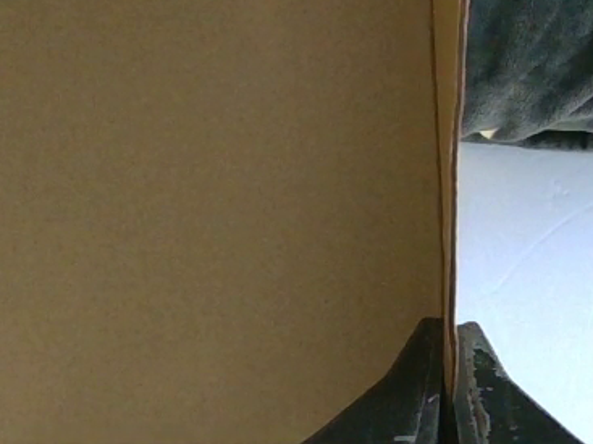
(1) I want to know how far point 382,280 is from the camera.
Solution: About 15.5 centimetres
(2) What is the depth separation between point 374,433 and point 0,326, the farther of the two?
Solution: About 8.9 centimetres
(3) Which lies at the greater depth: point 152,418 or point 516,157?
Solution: Point 516,157
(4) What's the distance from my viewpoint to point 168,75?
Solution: About 16.5 centimetres
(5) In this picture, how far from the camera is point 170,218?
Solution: About 16.6 centimetres
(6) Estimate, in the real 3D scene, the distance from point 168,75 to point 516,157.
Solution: About 48.0 centimetres
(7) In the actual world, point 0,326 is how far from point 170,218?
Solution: About 4.5 centimetres
